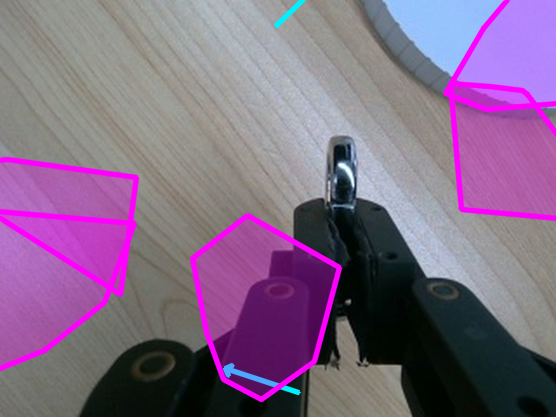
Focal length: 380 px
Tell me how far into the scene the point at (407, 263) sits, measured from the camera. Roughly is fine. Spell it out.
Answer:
seventy-seven millimetres
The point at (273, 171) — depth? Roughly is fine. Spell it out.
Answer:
one hundred sixty-seven millimetres
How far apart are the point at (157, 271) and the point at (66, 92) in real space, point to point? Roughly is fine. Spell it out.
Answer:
eighty-three millimetres
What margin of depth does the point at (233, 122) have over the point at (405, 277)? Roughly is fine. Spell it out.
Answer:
eighty-nine millimetres
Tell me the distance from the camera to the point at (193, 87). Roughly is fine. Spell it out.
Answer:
one hundred sixty-five millimetres
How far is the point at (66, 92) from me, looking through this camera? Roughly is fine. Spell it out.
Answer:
one hundred sixty-two millimetres
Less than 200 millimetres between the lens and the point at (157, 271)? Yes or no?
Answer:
yes
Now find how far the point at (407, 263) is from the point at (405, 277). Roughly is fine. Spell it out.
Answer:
three millimetres
